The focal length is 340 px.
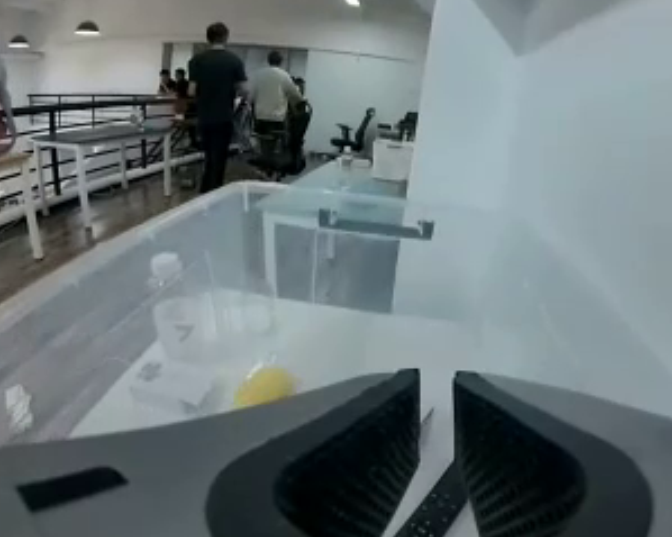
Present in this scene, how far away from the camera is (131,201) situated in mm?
3780

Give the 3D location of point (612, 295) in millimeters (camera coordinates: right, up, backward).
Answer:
(241, -32, -240)

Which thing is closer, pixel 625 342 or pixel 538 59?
pixel 625 342

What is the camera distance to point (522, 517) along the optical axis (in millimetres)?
71

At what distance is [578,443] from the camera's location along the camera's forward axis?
0.059 metres

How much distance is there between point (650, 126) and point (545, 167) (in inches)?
9.40

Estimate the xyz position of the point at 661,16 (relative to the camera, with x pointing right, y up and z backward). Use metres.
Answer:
(0.247, 0.199, -0.143)

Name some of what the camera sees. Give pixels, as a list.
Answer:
- basket [50,284]

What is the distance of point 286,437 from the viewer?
0.255 feet

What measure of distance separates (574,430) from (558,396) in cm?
1.9

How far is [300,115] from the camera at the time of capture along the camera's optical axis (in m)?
3.765

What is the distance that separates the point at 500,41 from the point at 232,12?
608.3 cm

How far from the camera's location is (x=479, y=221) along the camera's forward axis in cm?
46.7

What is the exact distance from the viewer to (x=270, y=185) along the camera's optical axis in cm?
49.7

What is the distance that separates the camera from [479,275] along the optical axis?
502mm

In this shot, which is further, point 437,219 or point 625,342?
point 437,219

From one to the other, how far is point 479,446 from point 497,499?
0.055ft

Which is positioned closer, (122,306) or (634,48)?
(634,48)
